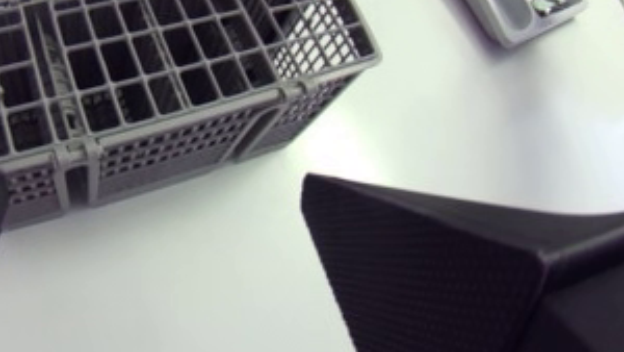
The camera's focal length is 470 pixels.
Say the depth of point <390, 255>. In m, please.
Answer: Roughly 0.083 m
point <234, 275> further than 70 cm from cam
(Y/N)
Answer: N
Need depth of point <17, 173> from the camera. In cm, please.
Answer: Roughly 16.2 cm
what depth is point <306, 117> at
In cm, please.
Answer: Roughly 29.1 cm
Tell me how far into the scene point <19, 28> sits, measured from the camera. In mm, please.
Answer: Roughly 159 mm
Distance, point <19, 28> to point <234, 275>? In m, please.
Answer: Roughly 0.196 m
